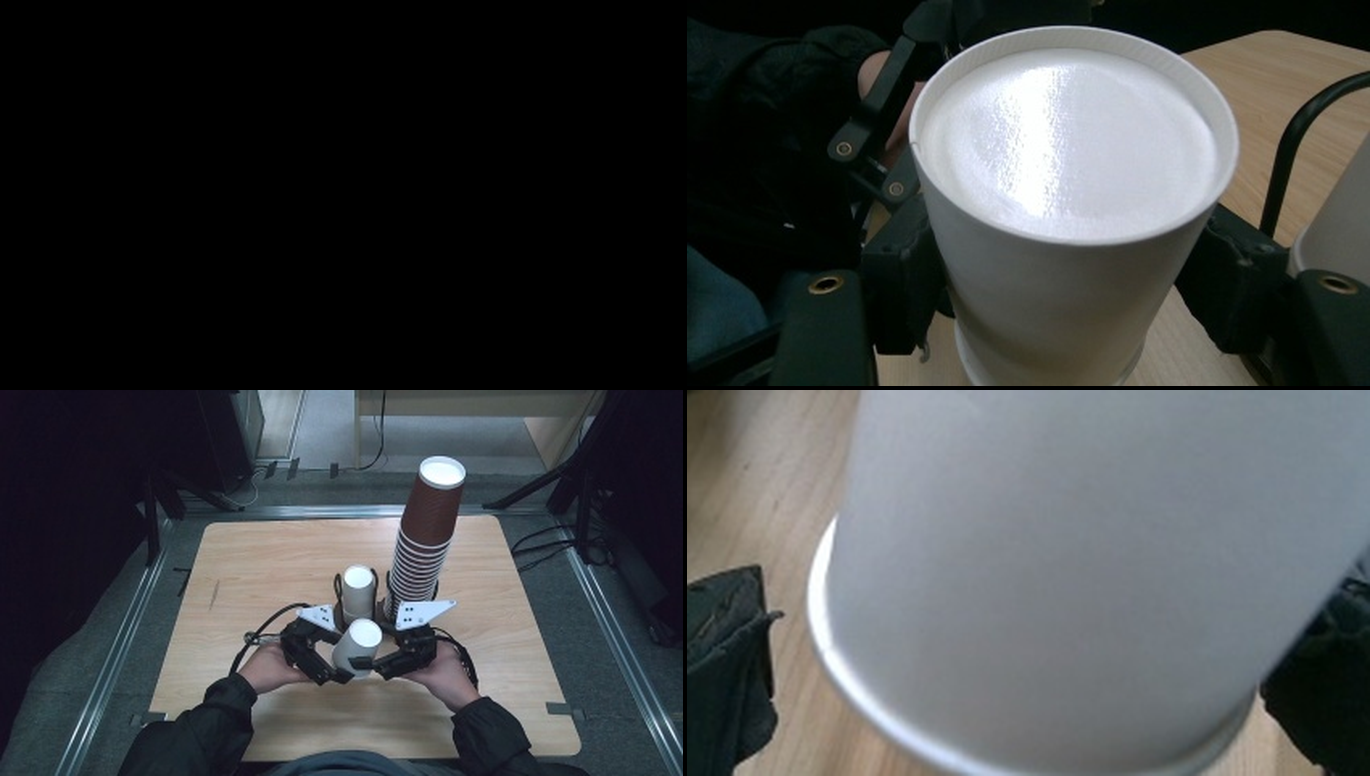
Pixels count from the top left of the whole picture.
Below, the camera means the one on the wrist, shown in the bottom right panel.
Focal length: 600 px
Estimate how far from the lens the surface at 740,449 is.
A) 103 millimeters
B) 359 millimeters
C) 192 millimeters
C
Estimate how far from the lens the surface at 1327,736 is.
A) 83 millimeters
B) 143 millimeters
A
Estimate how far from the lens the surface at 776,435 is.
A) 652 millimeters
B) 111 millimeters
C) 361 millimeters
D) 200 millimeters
D
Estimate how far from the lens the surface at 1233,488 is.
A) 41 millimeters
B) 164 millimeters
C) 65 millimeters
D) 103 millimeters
C
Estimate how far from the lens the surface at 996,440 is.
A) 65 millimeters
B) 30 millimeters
A
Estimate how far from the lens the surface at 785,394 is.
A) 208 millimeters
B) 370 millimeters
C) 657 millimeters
A
